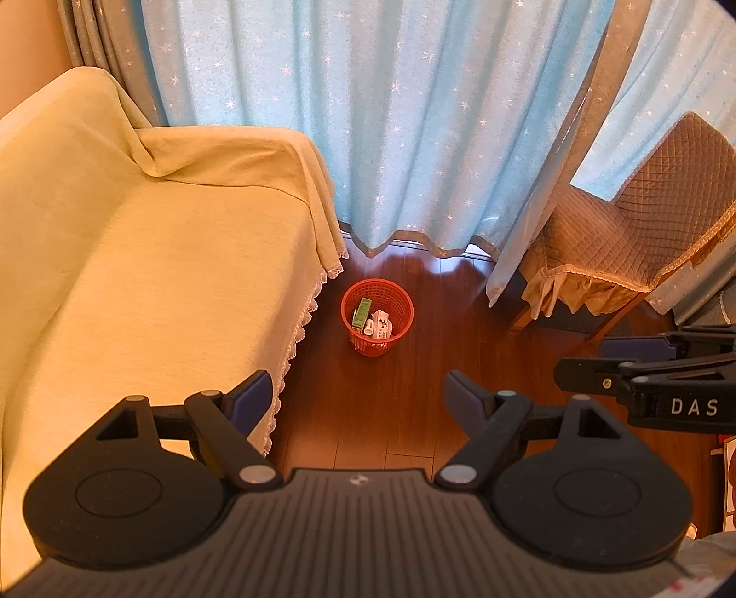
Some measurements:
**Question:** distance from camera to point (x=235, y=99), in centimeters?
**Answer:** 83.4cm or so.

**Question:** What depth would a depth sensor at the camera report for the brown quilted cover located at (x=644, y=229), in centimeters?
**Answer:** Approximately 97.0cm.

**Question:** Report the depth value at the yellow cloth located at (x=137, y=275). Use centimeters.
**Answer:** Close to 70.2cm.

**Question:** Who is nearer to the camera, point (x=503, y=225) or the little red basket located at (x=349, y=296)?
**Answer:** The little red basket located at (x=349, y=296) is nearer.

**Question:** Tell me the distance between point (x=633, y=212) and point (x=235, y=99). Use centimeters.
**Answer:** It comes to 147.0cm.

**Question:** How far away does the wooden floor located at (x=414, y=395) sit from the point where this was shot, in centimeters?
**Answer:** Around 106.3cm.

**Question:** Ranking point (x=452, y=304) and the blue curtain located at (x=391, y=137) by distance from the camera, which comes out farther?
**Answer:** I think point (x=452, y=304).

